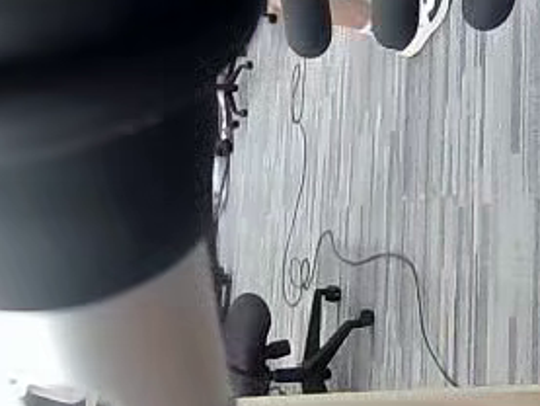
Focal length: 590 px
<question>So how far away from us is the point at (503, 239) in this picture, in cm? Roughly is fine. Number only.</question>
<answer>115</answer>
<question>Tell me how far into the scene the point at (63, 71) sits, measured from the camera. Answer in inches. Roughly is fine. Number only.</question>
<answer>2</answer>
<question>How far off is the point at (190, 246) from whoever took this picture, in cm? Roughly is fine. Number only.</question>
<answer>7</answer>
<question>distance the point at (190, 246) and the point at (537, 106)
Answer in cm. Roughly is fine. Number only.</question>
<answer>115</answer>
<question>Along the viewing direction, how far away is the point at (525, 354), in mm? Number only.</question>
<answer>1063</answer>
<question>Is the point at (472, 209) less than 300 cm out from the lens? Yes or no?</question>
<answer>yes</answer>
